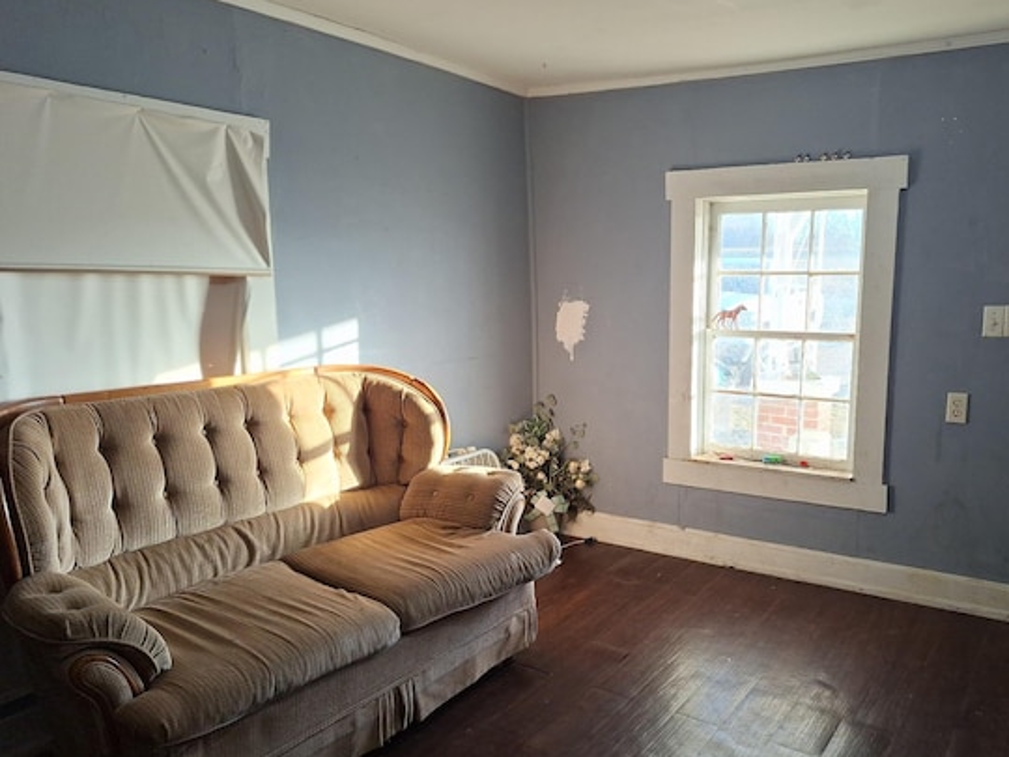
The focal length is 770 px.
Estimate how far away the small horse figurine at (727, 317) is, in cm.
369.3
